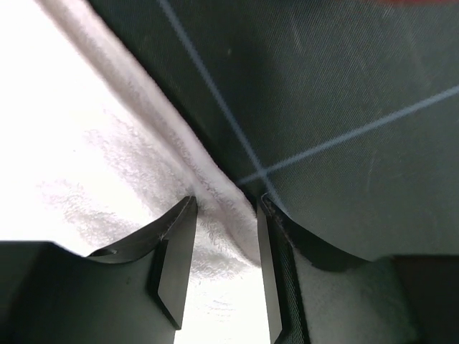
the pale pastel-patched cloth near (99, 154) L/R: left
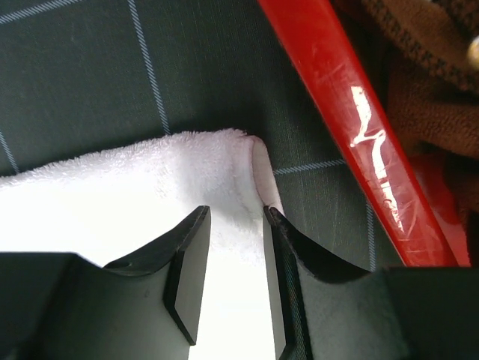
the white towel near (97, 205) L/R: left
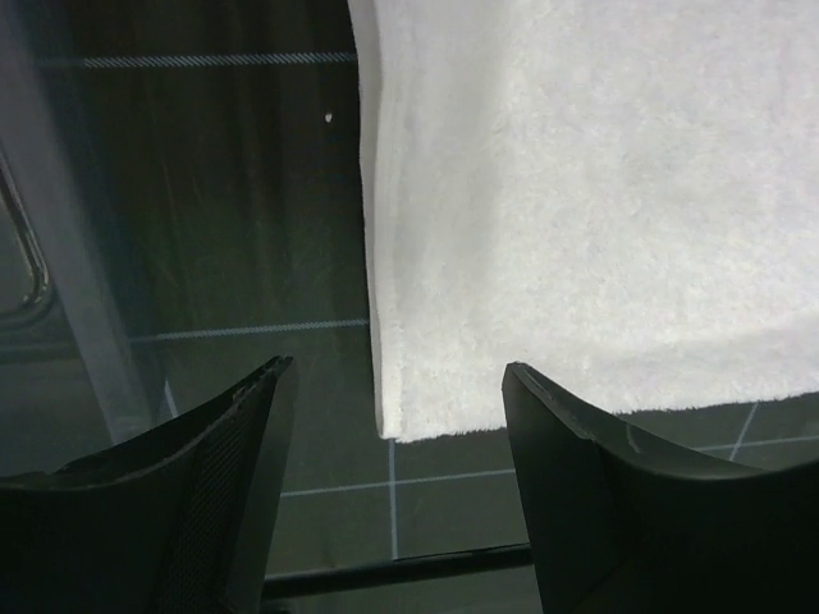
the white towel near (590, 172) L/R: right
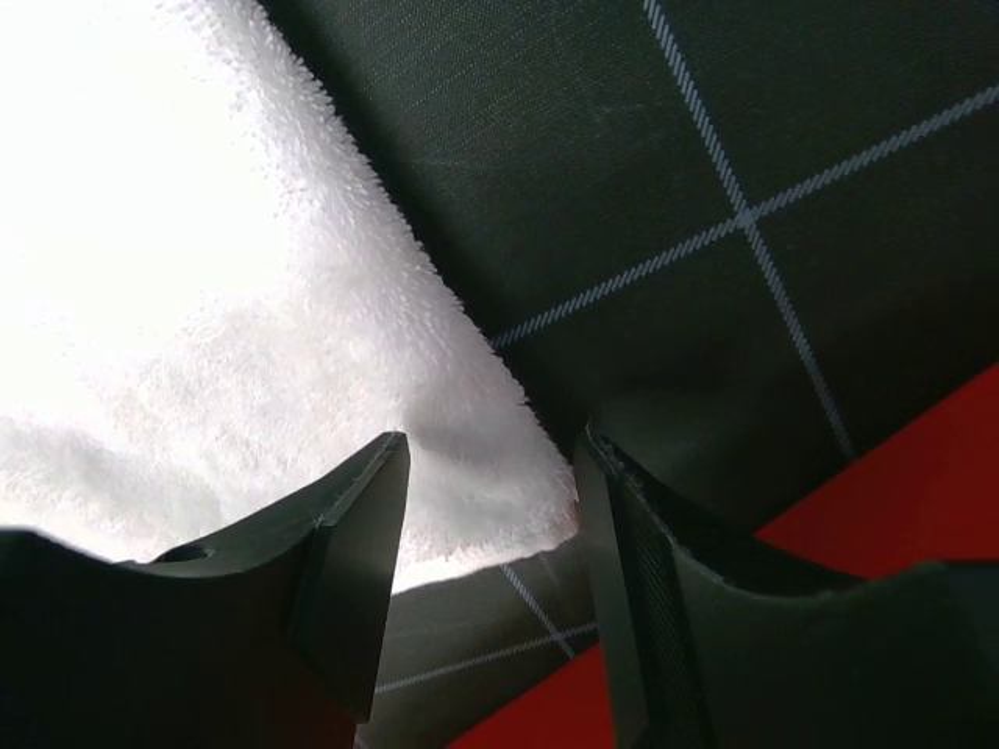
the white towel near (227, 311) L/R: left
